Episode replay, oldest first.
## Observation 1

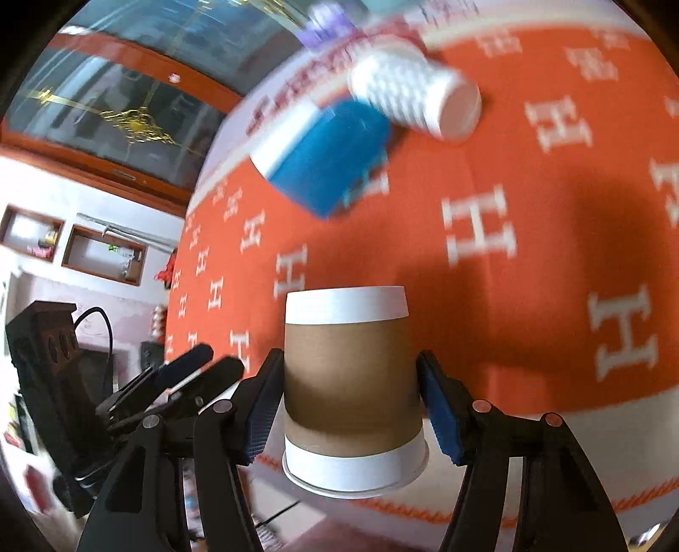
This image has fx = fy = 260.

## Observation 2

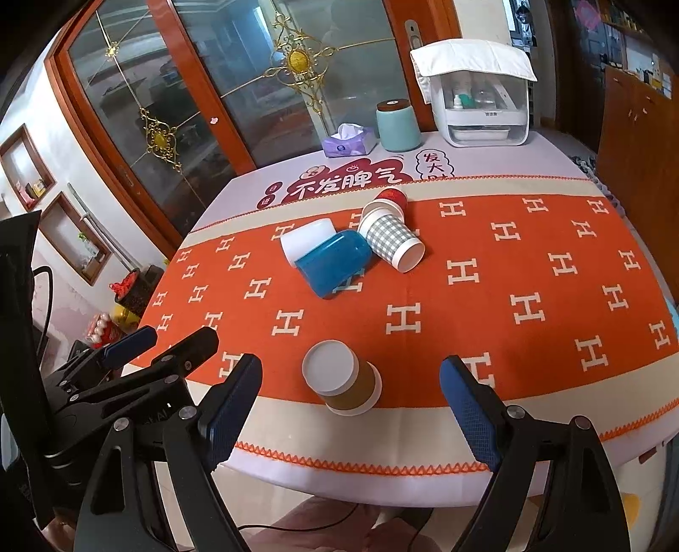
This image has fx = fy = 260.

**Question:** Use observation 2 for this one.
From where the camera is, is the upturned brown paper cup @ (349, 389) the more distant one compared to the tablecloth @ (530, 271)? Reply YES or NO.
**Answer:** NO

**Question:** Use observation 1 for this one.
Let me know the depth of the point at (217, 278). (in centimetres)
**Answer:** about 36.3 centimetres

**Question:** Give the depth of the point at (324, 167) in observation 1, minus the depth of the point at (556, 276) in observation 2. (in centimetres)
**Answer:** -11.7 centimetres

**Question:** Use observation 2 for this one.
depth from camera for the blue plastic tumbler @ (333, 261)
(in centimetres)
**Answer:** about 38.1 centimetres

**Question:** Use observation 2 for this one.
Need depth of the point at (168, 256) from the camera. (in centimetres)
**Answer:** about 129.2 centimetres

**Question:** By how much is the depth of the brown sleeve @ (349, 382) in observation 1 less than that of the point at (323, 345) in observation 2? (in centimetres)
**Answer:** 17.3 centimetres

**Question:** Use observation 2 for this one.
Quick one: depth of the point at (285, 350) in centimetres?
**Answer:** about 37.1 centimetres

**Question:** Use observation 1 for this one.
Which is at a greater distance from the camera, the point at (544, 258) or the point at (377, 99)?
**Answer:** the point at (377, 99)

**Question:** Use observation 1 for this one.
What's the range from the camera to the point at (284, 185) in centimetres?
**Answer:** about 19.3 centimetres

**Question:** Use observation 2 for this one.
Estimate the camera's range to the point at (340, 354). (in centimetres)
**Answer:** about 25.0 centimetres

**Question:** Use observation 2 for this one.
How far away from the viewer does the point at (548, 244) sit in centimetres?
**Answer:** about 34.1 centimetres

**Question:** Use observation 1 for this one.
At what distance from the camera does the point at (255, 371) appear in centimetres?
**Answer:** about 26.0 centimetres

